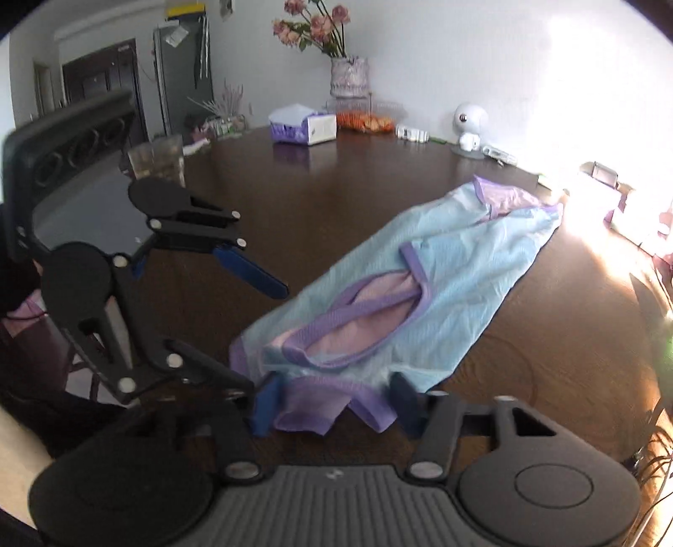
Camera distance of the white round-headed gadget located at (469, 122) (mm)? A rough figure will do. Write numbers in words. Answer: five hundred fifty-six millimetres
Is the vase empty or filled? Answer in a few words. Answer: Filled with flowers
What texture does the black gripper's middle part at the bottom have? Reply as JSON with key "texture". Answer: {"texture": "ridged"}
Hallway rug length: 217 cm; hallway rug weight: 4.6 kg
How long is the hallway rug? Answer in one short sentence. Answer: The hallway rug is 217 cm long.
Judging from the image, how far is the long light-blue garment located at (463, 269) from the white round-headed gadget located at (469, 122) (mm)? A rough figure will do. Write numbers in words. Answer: five hundred nineteen millimetres
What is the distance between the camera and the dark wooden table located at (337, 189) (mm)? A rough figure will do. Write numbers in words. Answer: four hundred twenty millimetres
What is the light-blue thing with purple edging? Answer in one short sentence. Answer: It is a garment made of light-blue fabric.
